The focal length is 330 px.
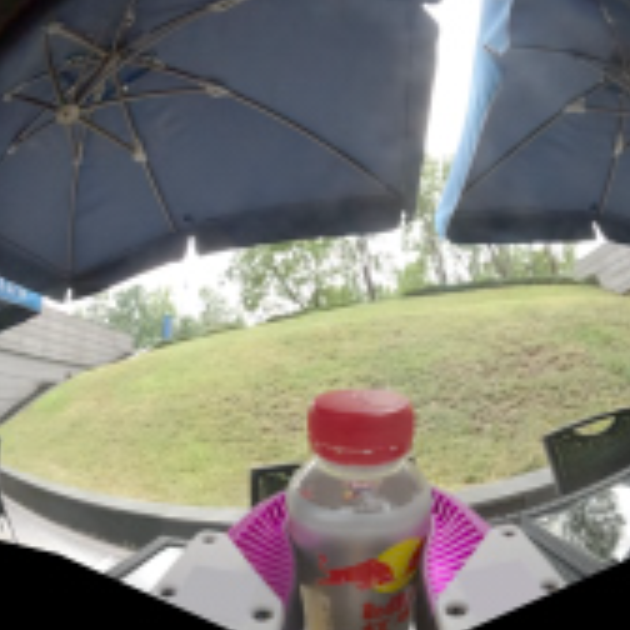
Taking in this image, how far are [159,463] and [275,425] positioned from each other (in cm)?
129.1

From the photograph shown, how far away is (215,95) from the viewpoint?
1173 millimetres

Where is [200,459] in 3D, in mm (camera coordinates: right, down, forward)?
(-1125, 1330, 2776)

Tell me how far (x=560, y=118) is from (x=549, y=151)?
0.238m

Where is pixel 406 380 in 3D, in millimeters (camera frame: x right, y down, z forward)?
(1007, 713, 3468)

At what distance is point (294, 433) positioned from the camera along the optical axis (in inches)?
117.53

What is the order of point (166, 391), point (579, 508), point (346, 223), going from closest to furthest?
point (579, 508) → point (346, 223) → point (166, 391)

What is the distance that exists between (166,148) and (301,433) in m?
2.606

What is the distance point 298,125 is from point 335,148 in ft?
0.714

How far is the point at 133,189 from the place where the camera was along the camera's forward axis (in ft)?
5.096

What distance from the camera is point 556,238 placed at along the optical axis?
1541 millimetres

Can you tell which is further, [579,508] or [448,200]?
[448,200]

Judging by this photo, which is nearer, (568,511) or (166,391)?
(568,511)

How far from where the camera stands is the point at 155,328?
5.273 meters

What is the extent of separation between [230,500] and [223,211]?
2.070 m

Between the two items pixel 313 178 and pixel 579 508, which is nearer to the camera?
pixel 579 508

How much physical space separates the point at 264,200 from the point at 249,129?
448 mm

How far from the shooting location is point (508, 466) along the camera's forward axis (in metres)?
1.936

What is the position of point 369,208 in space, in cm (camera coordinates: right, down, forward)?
(27.9, -58.1, 168.6)

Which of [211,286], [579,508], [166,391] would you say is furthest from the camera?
[211,286]

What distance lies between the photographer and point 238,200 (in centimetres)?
170.5

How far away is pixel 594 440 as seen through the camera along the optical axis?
646 millimetres

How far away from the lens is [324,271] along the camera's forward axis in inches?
195.89
